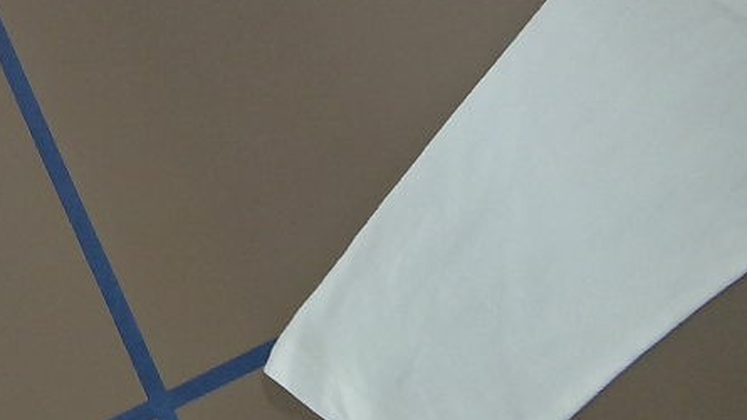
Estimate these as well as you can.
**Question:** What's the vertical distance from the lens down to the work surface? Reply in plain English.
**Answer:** It's 40.0 centimetres up.

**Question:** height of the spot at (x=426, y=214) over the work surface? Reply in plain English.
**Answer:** Its height is 0.0 centimetres.

